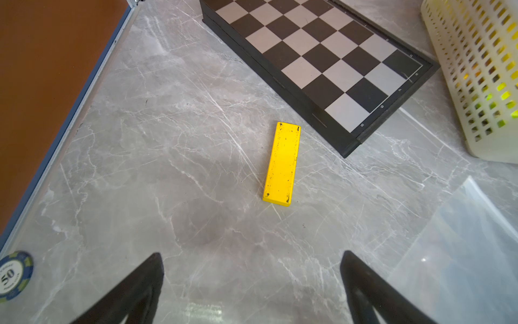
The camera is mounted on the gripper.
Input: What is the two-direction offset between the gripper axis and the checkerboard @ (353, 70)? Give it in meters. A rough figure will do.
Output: 0.12 meters to the right; 0.08 meters up
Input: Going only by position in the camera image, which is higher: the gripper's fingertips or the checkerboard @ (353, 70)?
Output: the checkerboard @ (353, 70)
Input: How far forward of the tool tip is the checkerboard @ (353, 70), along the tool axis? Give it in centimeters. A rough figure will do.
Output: 18 centimeters
